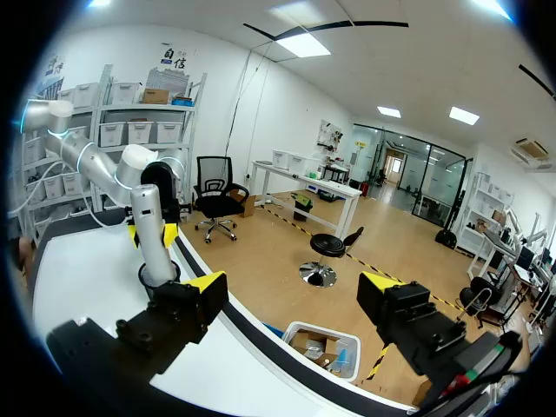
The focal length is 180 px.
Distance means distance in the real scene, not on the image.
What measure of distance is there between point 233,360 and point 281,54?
3598mm

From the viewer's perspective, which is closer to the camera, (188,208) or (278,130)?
(188,208)

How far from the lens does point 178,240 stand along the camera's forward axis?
20.35 inches

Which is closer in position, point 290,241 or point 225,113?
point 290,241

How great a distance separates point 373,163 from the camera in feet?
17.96

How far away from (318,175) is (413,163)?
15.523 ft

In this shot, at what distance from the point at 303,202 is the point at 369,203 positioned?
9.733ft

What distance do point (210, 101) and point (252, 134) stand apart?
38.88 inches

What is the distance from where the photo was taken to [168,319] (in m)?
0.05

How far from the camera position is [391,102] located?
3317mm

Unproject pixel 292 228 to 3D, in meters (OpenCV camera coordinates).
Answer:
(0.049, 0.287, 2.594)

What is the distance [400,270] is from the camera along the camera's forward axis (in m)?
1.92

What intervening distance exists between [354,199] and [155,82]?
2797 mm

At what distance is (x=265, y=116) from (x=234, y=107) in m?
0.67

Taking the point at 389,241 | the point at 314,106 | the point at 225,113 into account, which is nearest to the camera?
the point at 225,113

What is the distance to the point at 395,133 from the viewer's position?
504.8cm

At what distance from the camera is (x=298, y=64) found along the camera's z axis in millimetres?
2717

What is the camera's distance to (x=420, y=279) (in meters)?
1.75

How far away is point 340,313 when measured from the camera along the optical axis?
4.164ft

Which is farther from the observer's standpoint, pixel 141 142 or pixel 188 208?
pixel 141 142

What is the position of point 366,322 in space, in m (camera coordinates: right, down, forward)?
(0.620, 0.915, 1.166)

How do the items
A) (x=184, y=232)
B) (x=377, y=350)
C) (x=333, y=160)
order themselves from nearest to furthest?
(x=377, y=350) < (x=184, y=232) < (x=333, y=160)

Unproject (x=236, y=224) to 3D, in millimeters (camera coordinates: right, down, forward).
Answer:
(-699, 213, 2384)
